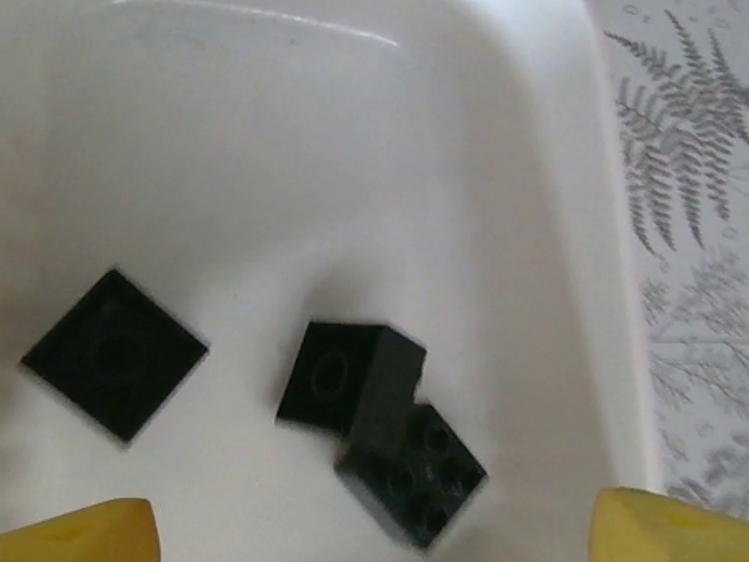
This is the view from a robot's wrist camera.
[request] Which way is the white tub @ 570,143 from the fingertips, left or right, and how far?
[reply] 0.059 meters to the right, approximately.
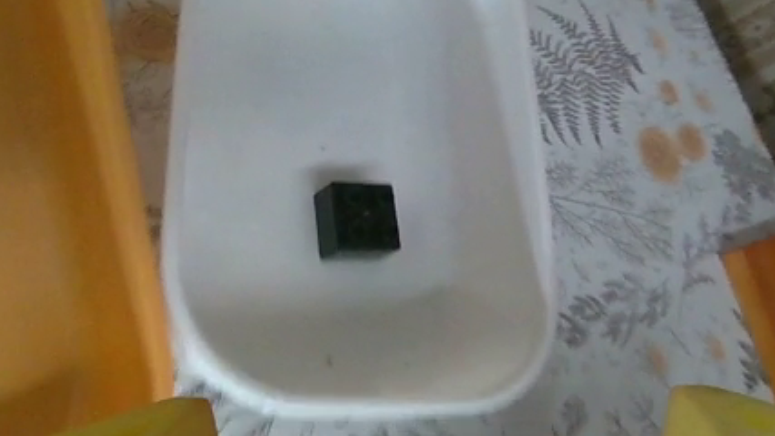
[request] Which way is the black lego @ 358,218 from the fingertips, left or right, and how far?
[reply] 0.033 meters to the left, approximately.
